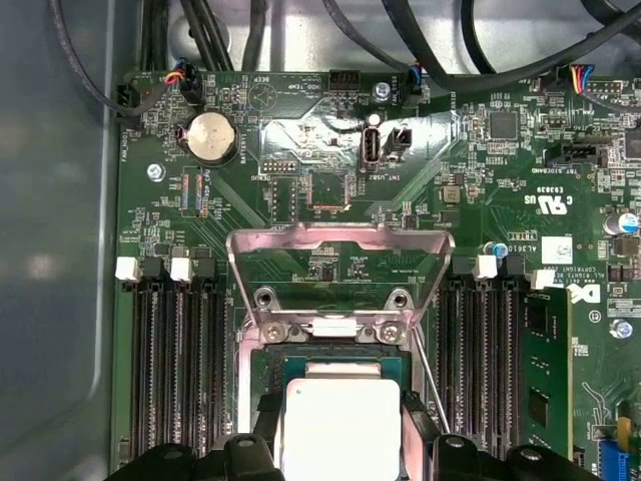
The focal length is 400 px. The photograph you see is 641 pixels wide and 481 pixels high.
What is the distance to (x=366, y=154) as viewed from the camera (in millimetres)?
159

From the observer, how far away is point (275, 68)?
0.599 ft

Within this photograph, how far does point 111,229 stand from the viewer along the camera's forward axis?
16.3 centimetres

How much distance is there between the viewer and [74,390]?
142 millimetres

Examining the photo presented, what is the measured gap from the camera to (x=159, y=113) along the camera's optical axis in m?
0.167

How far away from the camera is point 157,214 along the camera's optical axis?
6.51 inches

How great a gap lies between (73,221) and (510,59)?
0.642 feet

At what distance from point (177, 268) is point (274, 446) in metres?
0.071

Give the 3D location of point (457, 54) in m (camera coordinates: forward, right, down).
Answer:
(0.182, 0.064, -0.087)

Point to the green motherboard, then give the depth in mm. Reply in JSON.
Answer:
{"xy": [482, 171], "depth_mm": 167}

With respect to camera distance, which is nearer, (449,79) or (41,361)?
(41,361)

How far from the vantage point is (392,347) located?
0.523 feet

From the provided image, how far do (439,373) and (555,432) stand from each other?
43mm

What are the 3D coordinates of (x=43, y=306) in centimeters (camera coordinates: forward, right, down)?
(12.5, -8.8, 2.0)

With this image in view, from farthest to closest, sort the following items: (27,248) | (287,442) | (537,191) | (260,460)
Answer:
(537,191) > (287,442) > (27,248) > (260,460)

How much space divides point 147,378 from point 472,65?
19.6 centimetres

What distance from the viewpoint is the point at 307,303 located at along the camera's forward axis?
0.539ft

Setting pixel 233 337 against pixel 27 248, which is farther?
pixel 233 337
